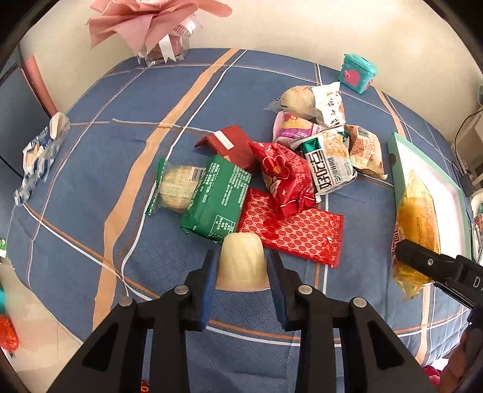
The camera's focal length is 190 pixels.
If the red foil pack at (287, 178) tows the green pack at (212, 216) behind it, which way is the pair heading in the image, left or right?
right

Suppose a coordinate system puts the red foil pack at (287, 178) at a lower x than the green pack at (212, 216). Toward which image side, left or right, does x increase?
left

